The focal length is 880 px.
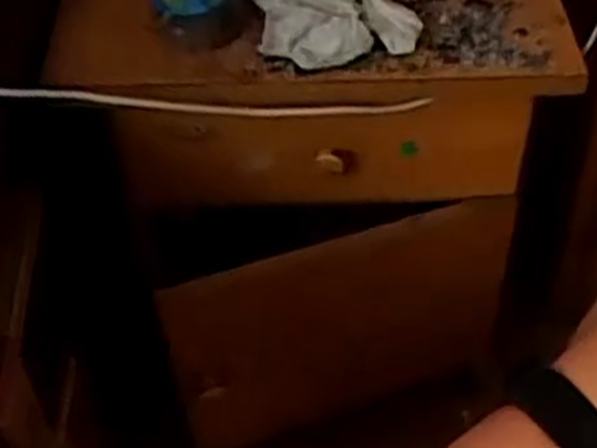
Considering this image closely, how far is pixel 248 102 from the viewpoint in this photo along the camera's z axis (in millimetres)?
652

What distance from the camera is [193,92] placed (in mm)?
641

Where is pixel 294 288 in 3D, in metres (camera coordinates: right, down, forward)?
(-0.002, 0.052, 0.711)

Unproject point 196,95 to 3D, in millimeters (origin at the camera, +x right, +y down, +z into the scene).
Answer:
(-68, -87, 641)

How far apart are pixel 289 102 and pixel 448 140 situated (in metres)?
0.145

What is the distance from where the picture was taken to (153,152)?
699 millimetres

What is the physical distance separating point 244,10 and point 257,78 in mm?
55

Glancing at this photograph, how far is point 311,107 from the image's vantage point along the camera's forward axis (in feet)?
2.177

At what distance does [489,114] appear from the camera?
69.4cm

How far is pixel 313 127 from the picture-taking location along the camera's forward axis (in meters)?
0.683

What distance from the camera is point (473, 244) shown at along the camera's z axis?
30.21 inches

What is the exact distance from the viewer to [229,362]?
28.95 inches

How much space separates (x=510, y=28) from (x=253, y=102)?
214mm

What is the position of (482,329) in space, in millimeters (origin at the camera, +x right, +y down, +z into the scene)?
(178, 101, 825)

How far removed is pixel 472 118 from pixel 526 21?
8.6 centimetres

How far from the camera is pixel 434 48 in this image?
67.7 centimetres
